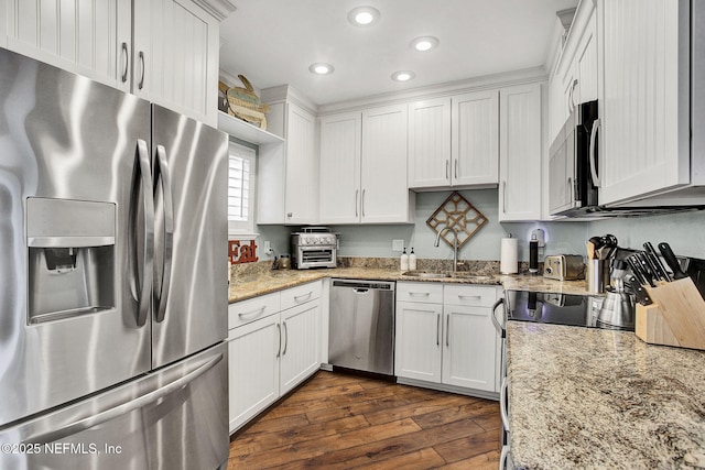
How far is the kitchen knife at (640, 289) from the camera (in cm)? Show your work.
Edges: (630, 277), (648, 305)
Physical size across the line of sight ~ 11.7 cm
Apparent size = sqrt((648 - 630)**2 + (305 - 277)**2) = 33 px
Focal length ~ 360 px
Depth = focal length * physical size / apparent size = 360 * 11.7 / 33 = 127.6 cm
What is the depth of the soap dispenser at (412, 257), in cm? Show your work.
Edges: (412, 247), (412, 271)
Physical size across the line of sight ~ 22.7 cm
Apparent size = 271 - 247 = 24 px
Depth = focal length * physical size / apparent size = 360 * 22.7 / 24 = 340.5 cm
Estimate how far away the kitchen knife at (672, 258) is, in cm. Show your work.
Edges: (661, 242), (681, 278)
Physical size across the line of sight ~ 12.7 cm
Apparent size = sqrt((681 - 661)**2 + (278 - 242)**2) = 41 px
Depth = focal length * physical size / apparent size = 360 * 12.7 / 41 = 111.5 cm
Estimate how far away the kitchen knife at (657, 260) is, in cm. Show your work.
Edges: (643, 244), (669, 282)
Physical size across the line of sight ~ 15.3 cm
Apparent size = sqrt((669 - 643)**2 + (282 - 244)**2) = 46 px
Depth = focal length * physical size / apparent size = 360 * 15.3 / 46 = 119.7 cm
